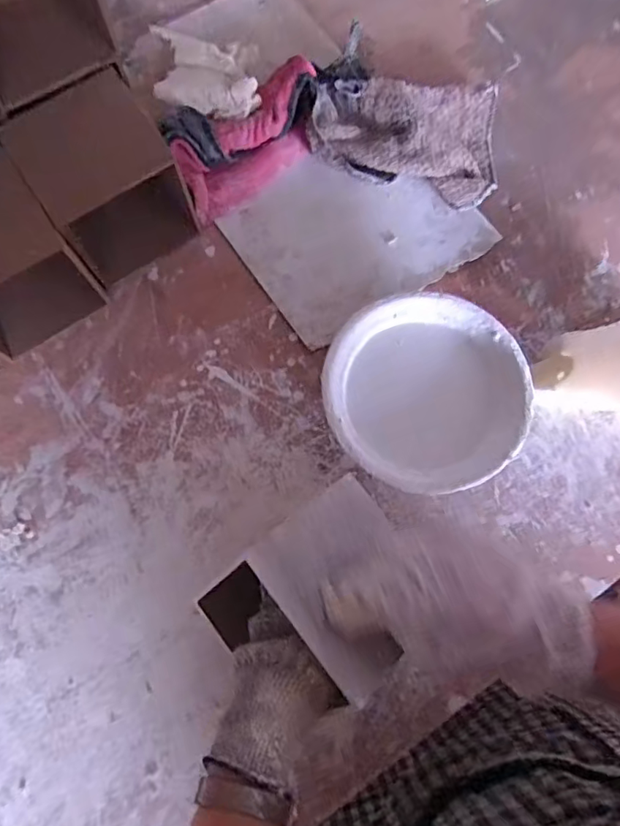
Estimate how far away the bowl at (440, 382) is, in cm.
46.6
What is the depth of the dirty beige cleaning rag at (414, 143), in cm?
53.9
